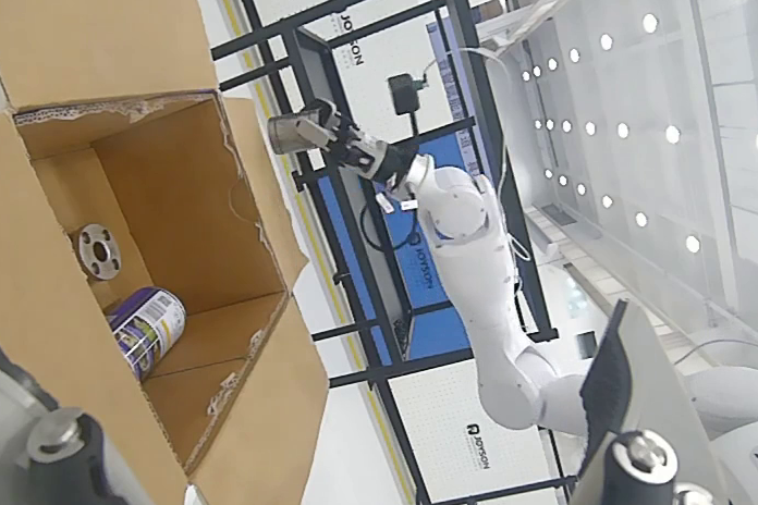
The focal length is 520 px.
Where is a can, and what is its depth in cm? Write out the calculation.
Location: (148, 321)
Opposite edges: (128, 298), (167, 350)
Size in the image = √((167 − 128)² + (350 − 298)²) = 65 px
Real size ≈ 6.2 cm
Depth = focal length × real size / size in the image = 520 × 6.2 / 65 = 49.6 cm
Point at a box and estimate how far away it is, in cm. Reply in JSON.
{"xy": [110, 10], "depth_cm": 34.6}
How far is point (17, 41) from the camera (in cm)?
26.1
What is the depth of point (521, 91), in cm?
616.9
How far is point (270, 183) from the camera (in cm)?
63.9
